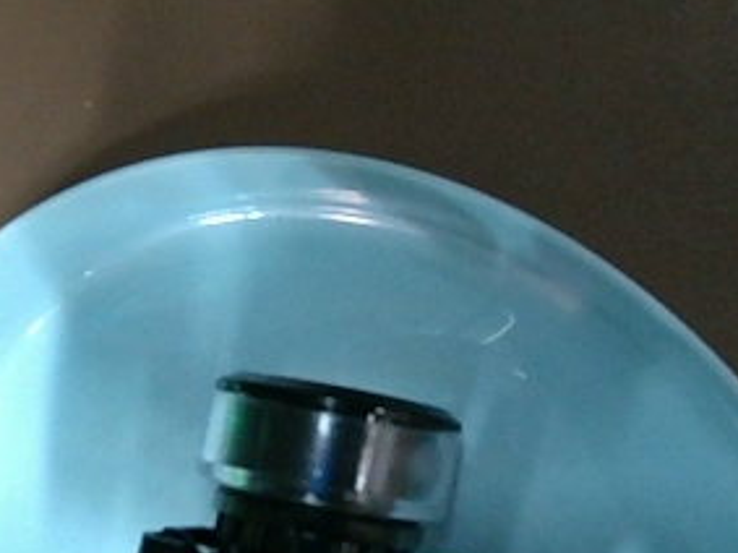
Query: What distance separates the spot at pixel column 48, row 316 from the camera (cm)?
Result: 18
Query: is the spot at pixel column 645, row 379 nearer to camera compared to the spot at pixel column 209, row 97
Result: Yes.
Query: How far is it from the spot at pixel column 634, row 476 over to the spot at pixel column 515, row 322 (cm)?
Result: 3
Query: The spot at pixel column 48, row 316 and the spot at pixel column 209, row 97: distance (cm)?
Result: 5
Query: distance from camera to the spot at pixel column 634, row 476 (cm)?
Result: 15
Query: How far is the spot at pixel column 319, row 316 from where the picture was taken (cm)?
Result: 16
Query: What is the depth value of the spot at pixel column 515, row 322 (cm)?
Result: 15
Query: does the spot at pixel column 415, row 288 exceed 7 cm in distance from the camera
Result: Yes.
